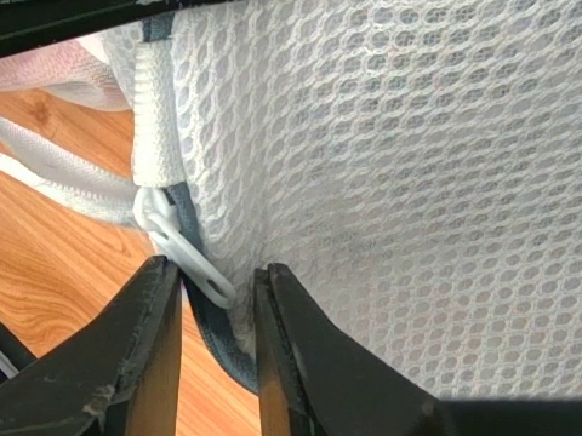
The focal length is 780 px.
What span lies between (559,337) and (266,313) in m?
0.09

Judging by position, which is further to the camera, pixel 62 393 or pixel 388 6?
pixel 388 6

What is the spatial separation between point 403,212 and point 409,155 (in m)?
0.01

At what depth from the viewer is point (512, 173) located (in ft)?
0.50

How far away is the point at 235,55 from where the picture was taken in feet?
0.41

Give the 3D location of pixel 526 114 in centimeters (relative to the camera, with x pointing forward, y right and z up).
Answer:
(14.4, 4.2, 1.9)

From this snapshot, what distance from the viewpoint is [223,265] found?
0.14 meters

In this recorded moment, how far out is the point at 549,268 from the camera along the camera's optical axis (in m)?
0.17

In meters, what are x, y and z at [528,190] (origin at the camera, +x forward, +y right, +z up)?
(0.157, 0.046, 0.006)

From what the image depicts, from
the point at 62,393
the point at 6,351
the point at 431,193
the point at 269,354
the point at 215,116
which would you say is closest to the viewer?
the point at 62,393

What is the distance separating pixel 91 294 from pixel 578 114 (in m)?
0.29

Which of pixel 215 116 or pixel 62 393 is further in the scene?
pixel 215 116

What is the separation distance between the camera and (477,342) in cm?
17.9

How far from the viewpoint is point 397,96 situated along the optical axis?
0.450 ft

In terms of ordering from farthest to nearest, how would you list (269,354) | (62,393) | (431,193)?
1. (431,193)
2. (269,354)
3. (62,393)

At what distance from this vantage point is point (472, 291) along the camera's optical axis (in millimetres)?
172

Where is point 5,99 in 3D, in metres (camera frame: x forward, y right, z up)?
(0.434, -0.165, 0.068)

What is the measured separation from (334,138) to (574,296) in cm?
6.9

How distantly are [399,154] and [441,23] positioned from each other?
26 mm

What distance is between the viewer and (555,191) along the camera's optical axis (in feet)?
0.52

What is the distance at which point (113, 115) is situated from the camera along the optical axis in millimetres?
384

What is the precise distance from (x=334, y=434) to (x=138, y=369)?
32 mm

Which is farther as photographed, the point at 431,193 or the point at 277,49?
the point at 431,193
